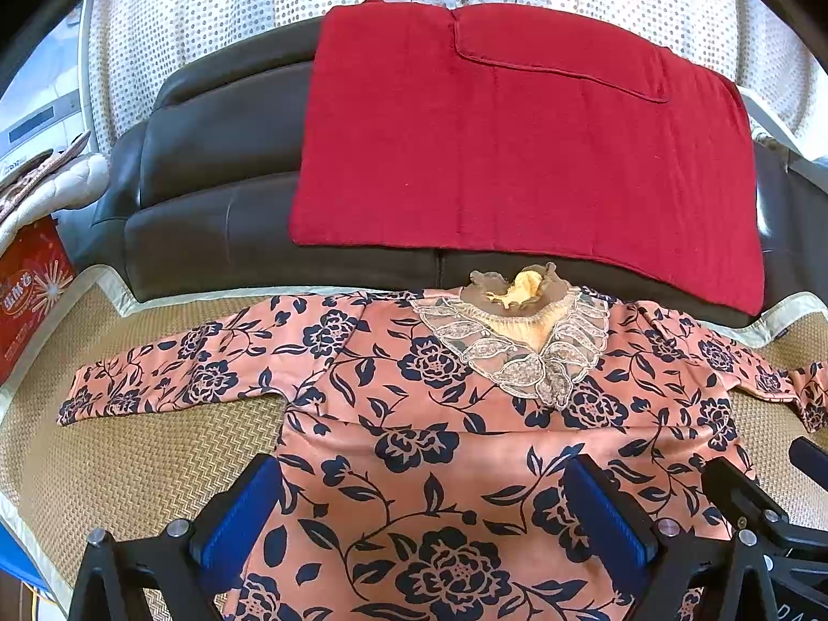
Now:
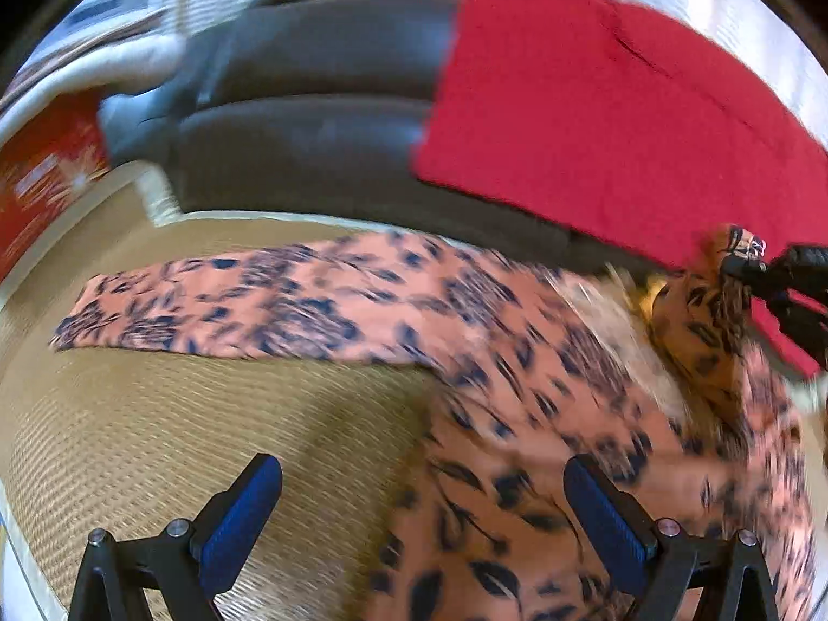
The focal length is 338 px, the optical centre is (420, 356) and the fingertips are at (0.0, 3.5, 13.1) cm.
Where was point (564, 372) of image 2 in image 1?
[401, 377]
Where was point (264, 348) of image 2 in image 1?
[187, 401]
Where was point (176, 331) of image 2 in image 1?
[139, 399]
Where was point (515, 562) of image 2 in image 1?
[333, 521]
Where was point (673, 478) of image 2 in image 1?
[491, 450]
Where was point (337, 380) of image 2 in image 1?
[228, 414]
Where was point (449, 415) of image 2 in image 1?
[290, 426]
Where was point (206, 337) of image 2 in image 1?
[156, 400]
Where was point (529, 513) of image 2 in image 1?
[346, 487]
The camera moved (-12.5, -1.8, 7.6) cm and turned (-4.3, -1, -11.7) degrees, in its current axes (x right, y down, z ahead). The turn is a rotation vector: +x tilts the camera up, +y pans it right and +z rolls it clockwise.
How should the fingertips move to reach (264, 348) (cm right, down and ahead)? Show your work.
Match in image 1: (187, 401)
Lens distortion: too large to triangulate
Estimated depth ≈ 20.6 cm
Right of the camera ≈ -10.3 cm
Down from the camera ≈ -0.5 cm
Offset = (right, down, depth) - fingertips = (-10.3, -0.5, 20.6) - (0.0, 3.5, 13.1) = (-10.3, -4.0, 7.5) cm
Would closing now pinch that exact spot? no
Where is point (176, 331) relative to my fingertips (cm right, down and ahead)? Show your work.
Match in image 1: (139, 399)
Lens distortion: too large to triangulate
Estimated depth ≈ 20.6 cm
Right of the camera ≈ -18.4 cm
Down from the camera ≈ -1.9 cm
Offset = (right, down, depth) - fingertips = (-18.4, -1.9, 20.6) - (0.0, 3.5, 13.1) = (-18.4, -5.4, 7.5) cm
Would closing now pinch that exact spot? no
